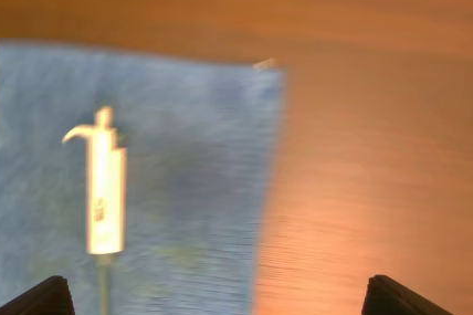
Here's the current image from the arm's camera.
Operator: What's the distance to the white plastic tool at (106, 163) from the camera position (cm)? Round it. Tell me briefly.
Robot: Estimated at 34 centimetres.
